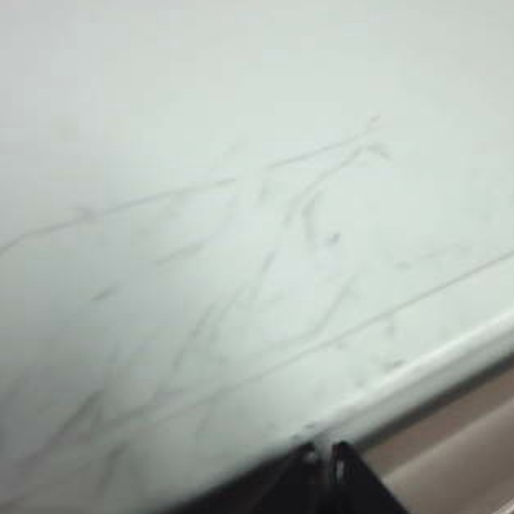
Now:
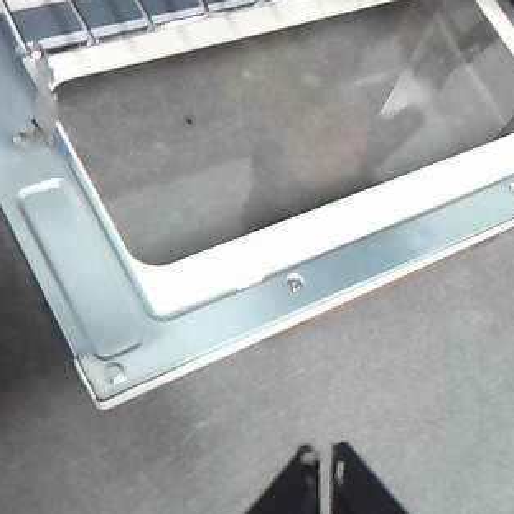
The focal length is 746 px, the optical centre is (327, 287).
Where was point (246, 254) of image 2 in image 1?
out of view
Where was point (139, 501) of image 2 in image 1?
out of view
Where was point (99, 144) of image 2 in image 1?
out of view
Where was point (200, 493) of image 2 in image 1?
out of view
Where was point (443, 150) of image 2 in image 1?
out of view
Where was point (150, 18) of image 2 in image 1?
out of view
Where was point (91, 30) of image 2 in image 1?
out of view
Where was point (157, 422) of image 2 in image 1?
out of view
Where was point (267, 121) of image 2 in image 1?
out of view
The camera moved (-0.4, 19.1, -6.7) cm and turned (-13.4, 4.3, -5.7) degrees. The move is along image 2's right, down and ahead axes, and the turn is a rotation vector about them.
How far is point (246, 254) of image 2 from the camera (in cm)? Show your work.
Match in image 1: out of view, so can't triangulate
Estimated depth ≈ 29.0 cm
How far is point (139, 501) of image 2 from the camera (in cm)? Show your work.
Match in image 1: out of view, so can't triangulate
Estimated depth ≈ 28.0 cm
